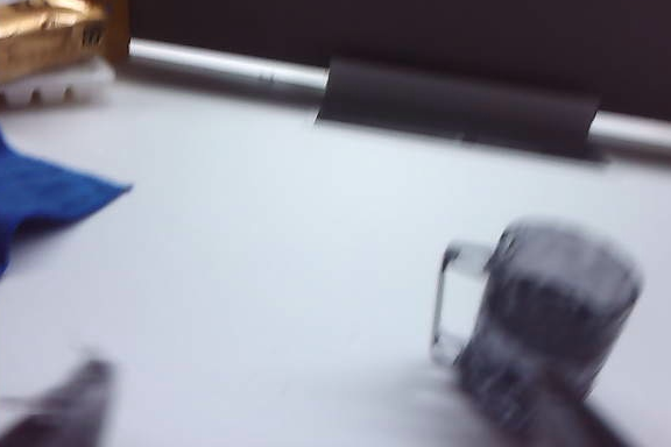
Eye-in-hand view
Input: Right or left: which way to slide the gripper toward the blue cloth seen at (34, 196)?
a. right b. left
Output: b. left
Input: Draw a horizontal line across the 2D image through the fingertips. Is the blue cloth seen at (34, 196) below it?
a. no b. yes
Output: a. no
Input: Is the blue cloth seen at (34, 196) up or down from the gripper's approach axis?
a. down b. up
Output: a. down
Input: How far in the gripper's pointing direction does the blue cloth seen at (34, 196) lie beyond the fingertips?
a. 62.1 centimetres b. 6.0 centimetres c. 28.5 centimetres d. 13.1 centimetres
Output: c. 28.5 centimetres
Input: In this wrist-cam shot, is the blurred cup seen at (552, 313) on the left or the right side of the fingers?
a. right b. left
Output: a. right
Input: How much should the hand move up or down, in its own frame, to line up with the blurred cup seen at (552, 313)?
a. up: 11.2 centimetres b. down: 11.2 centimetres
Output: b. down: 11.2 centimetres
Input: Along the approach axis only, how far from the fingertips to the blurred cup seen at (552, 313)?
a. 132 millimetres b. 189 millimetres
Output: a. 132 millimetres
